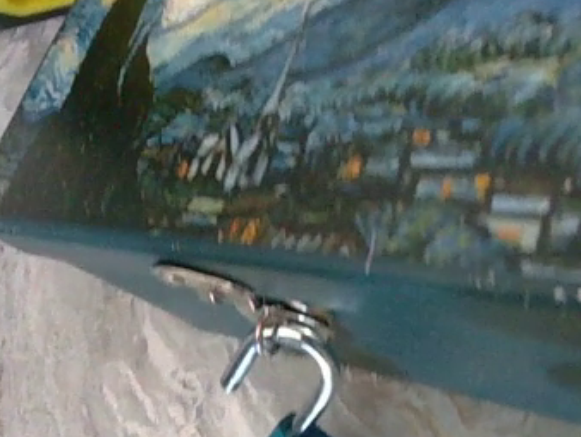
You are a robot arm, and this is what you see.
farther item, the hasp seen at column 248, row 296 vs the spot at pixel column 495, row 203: The hasp seen at column 248, row 296.
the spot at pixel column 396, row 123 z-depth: 3.5 in.
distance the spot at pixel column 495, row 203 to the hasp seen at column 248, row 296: 2.0 in.
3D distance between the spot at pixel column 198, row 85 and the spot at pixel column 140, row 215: 1.0 in.
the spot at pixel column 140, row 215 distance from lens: 4.6 in.
